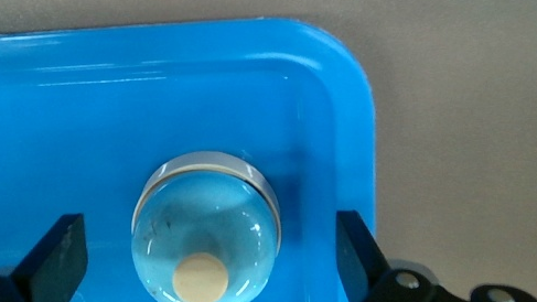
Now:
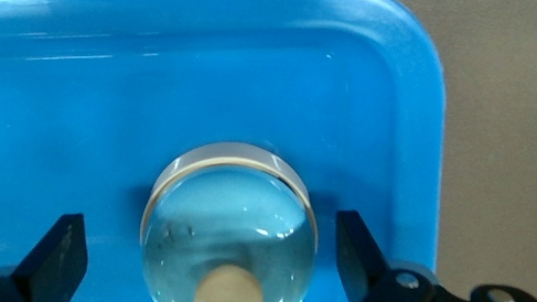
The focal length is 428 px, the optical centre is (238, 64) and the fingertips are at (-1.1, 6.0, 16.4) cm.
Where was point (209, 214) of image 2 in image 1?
[185, 211]
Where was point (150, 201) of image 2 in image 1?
[140, 201]
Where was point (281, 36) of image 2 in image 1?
[246, 63]
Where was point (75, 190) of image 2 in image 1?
[73, 193]
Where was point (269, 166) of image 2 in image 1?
[236, 171]
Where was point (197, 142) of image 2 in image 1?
[179, 151]
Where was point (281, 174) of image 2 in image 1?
[247, 177]
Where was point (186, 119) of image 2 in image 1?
[169, 132]
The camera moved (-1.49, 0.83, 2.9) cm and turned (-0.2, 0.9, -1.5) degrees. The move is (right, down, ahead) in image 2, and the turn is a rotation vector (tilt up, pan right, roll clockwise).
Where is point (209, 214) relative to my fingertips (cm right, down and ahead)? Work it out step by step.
Same point in image 1: (185, 211)
Lens distortion: small
Corrected for the turn = (185, 211) rotated by (0.2, -0.9, 1.5) degrees = (174, 208)
Disparity in x = 174 - 209 = -35 px
Pixels from centre = 174 - 238 = -64 px
Depth = (focal length * move right - pixels from centre * move ahead) / disparity = (428 * (-1.49) - (-64) * 2.9) / (-35) = (-637.72 - (-185.6)) / (-35) = -452.12 / (-35) = 12.9 cm
Right of the camera = (x - centre x) * depth / focal length = (209 - 238) * 12.9 / 428 = -0.9 cm
Down from the camera = (y - centre y) * depth / focal length = (214 - 64) * 12.9 / 428 = 4.5 cm
Offset = (right, down, depth) - fingertips = (-0.9, 4.5, 12.9) - (-1.1, 6.0, 16.4) = (0.2, -1.5, -3.5) cm
Between the fingers? no
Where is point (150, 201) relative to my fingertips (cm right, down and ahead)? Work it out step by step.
Same point in image 1: (140, 201)
Lens distortion: small
Corrected for the turn = (140, 201) rotated by (0.2, -0.9, 1.5) degrees = (129, 197)
Disparity in x = 129 - 150 = -21 px
Pixels from centre = 129 - 238 = -109 px
Depth = (focal length * move right - pixels from centre * move ahead) / disparity = (428 * (-1.49) - (-109) * 2.9) / (-21) = (-637.72 - (-316.1)) / (-21) = -321.62 / (-21) = 15.3 cm
Right of the camera = (x - centre x) * depth / focal length = (150 - 238) * 15.3 / 428 = -3.1 cm
Down from the camera = (y - centre y) * depth / focal length = (201 - 64) * 15.3 / 428 = 4.9 cm
Offset = (right, down, depth) - fingertips = (-3.1, 4.9, 15.3) - (-1.1, 6.0, 16.4) = (-2.0, -1.1, -1.1) cm
Between the fingers? maybe
